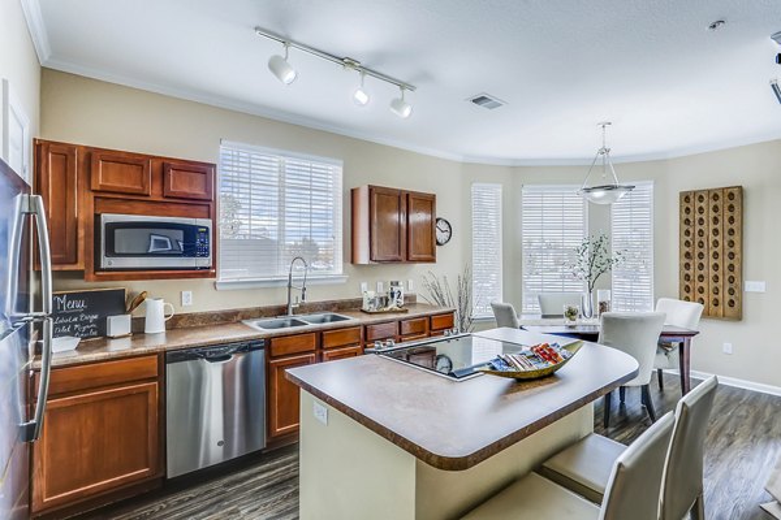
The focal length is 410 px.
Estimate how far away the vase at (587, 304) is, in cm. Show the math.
Edges: (587, 290), (587, 318)
True size ~ 29.5 cm
Size in pixels = 318 - 290 = 28 px
Distance from the camera = focal length * true size / size in pixels = 410 * 29.5 / 28 = 432.0 cm
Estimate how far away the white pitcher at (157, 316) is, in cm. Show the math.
Edges: (159, 298), (159, 333)
True size ~ 24.7 cm
Size in pixels = 333 - 298 = 35 px
Distance from the camera = focal length * true size / size in pixels = 410 * 24.7 / 35 = 289.3 cm
